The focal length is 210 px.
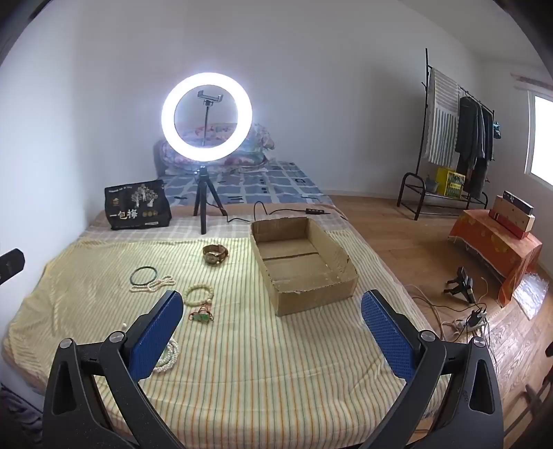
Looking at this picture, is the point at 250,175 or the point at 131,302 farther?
the point at 250,175

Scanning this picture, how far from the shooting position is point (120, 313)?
12.34 inches

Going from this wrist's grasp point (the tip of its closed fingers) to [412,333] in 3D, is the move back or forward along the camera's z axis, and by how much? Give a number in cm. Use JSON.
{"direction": "back", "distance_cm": 6.7}

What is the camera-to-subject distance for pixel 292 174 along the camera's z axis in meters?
1.39

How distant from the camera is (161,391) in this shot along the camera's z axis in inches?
8.11

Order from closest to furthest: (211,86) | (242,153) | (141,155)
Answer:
(211,86)
(141,155)
(242,153)

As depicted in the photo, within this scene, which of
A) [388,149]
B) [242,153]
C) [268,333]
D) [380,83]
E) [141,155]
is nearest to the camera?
[268,333]

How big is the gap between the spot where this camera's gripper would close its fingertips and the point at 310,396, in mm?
222

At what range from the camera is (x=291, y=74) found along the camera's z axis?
56.58 inches

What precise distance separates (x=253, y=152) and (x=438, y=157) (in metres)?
1.70

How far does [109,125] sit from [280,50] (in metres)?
1.47

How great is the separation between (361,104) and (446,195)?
1241mm

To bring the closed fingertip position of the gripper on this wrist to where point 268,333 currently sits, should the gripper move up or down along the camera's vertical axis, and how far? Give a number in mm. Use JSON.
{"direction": "down", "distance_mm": 136}

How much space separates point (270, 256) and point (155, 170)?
1.15m

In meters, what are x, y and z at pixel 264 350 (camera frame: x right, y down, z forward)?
(-0.012, 0.189, 0.294)

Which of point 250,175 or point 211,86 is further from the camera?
point 250,175

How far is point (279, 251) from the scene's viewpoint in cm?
52.7

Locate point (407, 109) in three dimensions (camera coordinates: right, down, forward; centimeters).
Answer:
(138.6, -122.7, 159.4)

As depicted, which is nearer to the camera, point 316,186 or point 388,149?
point 316,186

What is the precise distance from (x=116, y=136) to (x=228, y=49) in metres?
1.25

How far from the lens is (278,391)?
0.759 ft

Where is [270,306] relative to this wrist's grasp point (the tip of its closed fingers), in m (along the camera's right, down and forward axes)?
(-0.005, 0.107, 0.250)

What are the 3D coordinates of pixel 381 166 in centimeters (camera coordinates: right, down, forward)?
(110.9, -63.9, 189.5)

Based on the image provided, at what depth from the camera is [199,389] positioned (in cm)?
22.3

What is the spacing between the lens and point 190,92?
46.1 centimetres

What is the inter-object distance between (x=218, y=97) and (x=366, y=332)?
62.5cm

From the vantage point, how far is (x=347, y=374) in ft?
0.82
